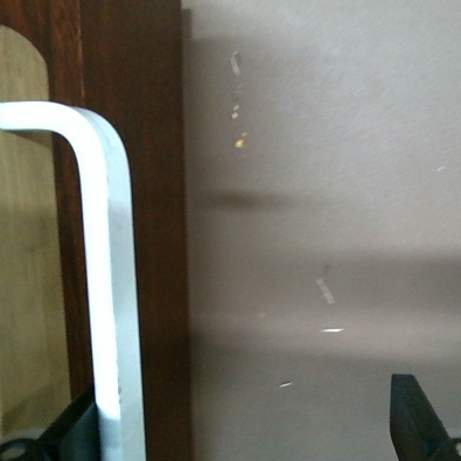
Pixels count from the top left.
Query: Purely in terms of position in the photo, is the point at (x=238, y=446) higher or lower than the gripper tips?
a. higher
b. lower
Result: b
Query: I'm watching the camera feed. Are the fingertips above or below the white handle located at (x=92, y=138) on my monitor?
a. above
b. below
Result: b
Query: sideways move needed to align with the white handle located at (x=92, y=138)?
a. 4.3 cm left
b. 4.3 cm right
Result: a
